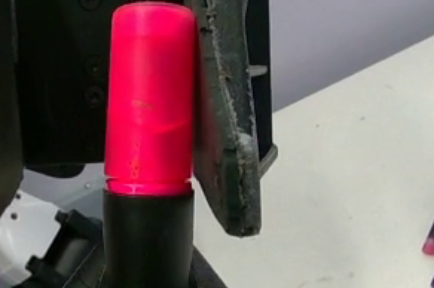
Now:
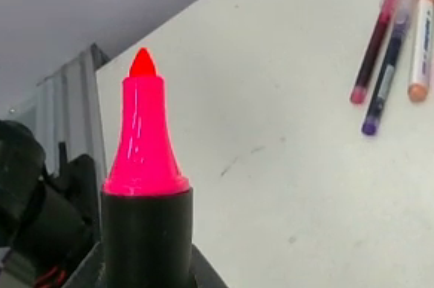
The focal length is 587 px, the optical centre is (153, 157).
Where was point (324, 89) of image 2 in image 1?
[397, 232]
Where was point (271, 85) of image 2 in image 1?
[344, 215]
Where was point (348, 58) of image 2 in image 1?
[424, 205]
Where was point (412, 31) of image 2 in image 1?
out of view
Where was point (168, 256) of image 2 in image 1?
on the gripper
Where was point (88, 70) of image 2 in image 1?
hidden
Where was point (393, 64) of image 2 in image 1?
out of view
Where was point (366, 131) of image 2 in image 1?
out of view
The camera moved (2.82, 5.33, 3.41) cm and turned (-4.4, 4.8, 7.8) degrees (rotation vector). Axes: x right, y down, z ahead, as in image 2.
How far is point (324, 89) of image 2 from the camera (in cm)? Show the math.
Same point in image 1: (397, 232)
Lens distortion: small
With the camera's turn undone = (397, 232) rotated by (4.4, -4.8, -7.8) degrees = (345, 156)
Parallax in y = 156 - 89 = 67 px
Pixels from centre = 156 - 157 = -1 px
Depth = (focal length × move down - pixels from centre × move ahead) / parallax = (587 × 5.33 - (-1) × 3.41) / 67 = (3128.71 - (-3.41)) / 67 = 3132.12 / 67 = 46.7 cm
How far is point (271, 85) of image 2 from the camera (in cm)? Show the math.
Same point in image 1: (344, 215)
Lens distortion: small
With the camera's turn undone = (344, 215) rotated by (4.4, -4.8, -7.8) degrees = (293, 147)
Parallax in y = 147 - 85 = 62 px
Pixels from centre = 147 - 157 = -10 px
Depth = (focal length × move down - pixels from centre × move ahead) / parallax = (587 × 5.33 - (-10) × 3.41) / 62 = (3128.71 - (-34.1)) / 62 = 3162.81 / 62 = 51.0 cm
